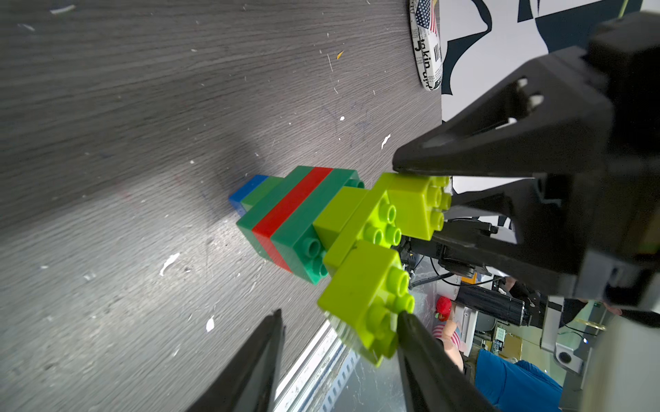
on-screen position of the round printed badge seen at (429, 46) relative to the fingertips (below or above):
above
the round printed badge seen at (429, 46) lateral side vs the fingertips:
right
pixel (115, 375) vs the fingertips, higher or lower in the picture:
lower
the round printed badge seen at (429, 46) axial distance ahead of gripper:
38.1 cm
